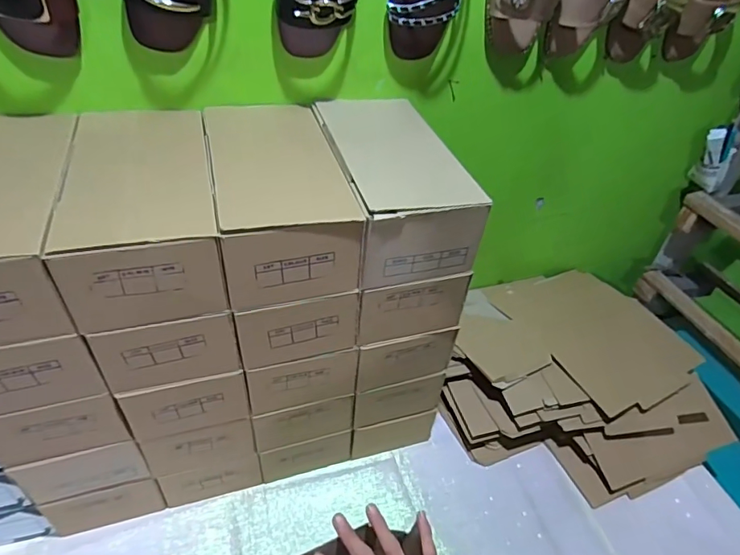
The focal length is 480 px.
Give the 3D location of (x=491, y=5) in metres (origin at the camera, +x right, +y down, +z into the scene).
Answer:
(0.158, -0.354, 0.625)

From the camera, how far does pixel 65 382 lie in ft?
1.625

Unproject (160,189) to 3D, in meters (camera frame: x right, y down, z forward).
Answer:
(-0.211, -0.089, 0.484)

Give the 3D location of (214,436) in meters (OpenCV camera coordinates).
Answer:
(-0.207, 0.211, 0.639)

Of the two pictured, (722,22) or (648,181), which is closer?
(722,22)

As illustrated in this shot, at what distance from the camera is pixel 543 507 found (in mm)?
769

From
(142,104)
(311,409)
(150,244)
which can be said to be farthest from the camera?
(311,409)

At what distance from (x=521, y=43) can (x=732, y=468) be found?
100.3 centimetres

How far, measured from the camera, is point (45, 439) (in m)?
0.543

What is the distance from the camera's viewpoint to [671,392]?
0.842 metres

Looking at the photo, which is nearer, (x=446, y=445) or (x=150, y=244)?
(x=150, y=244)

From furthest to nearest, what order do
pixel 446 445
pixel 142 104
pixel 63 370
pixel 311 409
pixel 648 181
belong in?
pixel 648 181 > pixel 446 445 > pixel 311 409 > pixel 142 104 > pixel 63 370

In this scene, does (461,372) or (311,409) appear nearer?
(311,409)

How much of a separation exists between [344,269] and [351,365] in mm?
169

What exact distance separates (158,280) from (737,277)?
1334 millimetres

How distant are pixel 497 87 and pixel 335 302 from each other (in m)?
0.441

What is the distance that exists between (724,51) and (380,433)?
868 mm

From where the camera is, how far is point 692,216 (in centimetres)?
94.9

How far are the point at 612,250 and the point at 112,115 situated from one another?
3.370 ft

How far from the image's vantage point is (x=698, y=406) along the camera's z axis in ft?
2.772

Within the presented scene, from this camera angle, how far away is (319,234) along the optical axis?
0.470 m

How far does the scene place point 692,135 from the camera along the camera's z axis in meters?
0.926

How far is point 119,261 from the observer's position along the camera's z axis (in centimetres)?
42.2
